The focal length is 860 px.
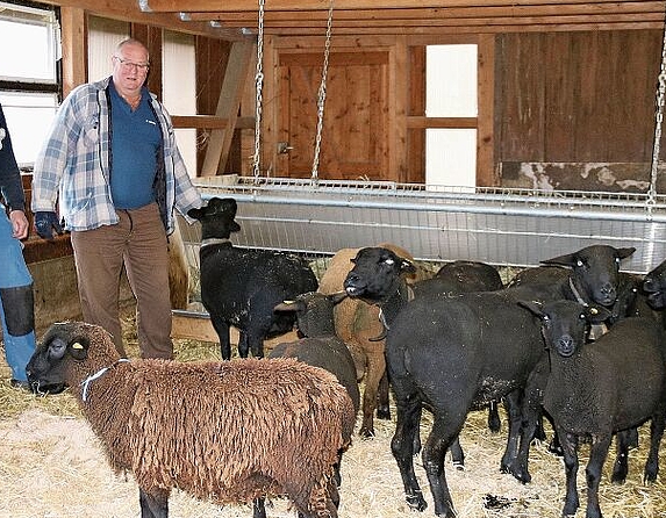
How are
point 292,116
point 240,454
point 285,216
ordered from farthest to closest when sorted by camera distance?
point 292,116 > point 285,216 > point 240,454

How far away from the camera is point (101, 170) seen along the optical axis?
18.5ft

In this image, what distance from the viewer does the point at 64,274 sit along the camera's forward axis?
8.25 m

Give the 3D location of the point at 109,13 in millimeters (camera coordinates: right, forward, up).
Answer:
(-2210, 8495, 2434)

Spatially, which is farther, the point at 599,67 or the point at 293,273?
the point at 599,67

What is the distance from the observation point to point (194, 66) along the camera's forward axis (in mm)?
10962

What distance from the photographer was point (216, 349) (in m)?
7.78

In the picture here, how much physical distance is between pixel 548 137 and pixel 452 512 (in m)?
8.03

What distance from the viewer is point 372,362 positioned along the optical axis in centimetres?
569

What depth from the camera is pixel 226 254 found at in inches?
261

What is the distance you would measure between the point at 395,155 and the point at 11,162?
21.6ft

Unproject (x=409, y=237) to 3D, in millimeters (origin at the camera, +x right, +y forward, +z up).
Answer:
(598, 6756, 168)

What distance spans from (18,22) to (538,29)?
5.98 m

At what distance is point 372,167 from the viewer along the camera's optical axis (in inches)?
478

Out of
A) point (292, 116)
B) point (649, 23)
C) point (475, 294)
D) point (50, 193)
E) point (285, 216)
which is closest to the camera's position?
point (475, 294)

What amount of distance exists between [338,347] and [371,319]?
1.04 meters

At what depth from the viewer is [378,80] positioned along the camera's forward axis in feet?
39.0

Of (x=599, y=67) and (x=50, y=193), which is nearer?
(x=50, y=193)

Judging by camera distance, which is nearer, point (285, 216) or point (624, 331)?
point (624, 331)

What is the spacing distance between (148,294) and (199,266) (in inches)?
61.6

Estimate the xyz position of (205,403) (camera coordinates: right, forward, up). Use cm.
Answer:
(-53, 359, -61)

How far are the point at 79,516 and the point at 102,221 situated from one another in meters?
2.01

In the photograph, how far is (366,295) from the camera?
4.95 metres
